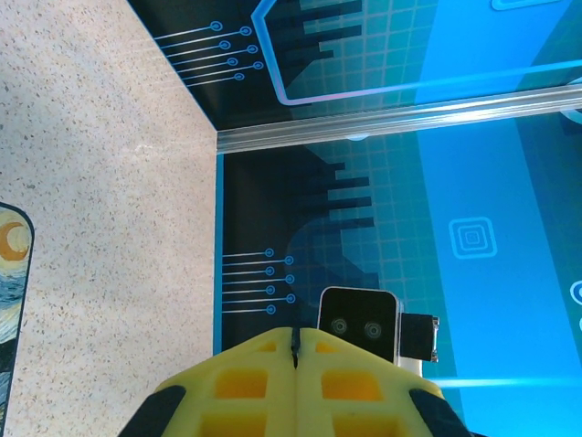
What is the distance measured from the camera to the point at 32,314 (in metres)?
0.268

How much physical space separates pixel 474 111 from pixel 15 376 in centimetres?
80.1

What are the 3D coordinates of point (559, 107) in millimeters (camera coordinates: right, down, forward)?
(529, -219, 693)

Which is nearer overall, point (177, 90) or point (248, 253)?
point (177, 90)

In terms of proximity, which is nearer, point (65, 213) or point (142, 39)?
point (65, 213)

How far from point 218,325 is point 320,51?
0.523m

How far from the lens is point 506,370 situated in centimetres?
58.1

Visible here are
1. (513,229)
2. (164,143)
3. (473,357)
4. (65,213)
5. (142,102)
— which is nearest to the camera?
(65,213)

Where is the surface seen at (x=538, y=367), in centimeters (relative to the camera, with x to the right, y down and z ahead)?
(40.3, 24.3, 57.3)

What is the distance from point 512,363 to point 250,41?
0.672m

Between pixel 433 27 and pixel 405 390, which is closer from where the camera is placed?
pixel 405 390

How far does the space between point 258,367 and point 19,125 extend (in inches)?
12.02

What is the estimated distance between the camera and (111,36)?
40.5cm

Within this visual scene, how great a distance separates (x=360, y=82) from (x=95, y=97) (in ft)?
1.506

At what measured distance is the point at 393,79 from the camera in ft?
2.136

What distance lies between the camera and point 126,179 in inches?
16.09

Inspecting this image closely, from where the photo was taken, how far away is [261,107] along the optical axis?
2.337 ft

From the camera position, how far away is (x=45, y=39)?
307 mm

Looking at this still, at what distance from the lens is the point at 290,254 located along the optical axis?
0.712 meters

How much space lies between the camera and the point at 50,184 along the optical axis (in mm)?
297

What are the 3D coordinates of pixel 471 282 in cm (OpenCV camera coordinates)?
(32.4, 11.5, 63.3)

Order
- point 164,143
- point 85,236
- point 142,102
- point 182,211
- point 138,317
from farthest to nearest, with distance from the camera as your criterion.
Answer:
point 182,211 → point 164,143 → point 142,102 → point 138,317 → point 85,236

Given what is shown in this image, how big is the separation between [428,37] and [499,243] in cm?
38.0
